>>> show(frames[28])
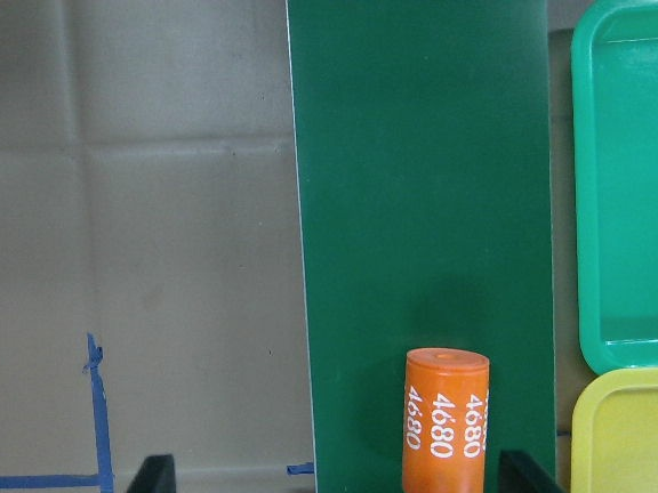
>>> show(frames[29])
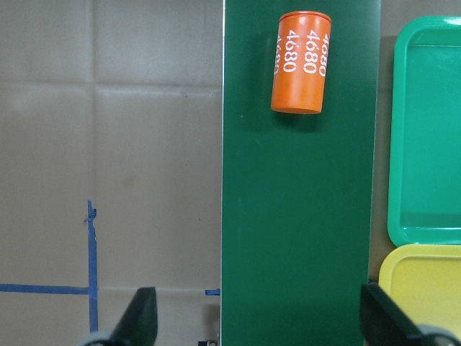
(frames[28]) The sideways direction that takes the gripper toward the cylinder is right.
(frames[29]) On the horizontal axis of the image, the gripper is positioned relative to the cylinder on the left.
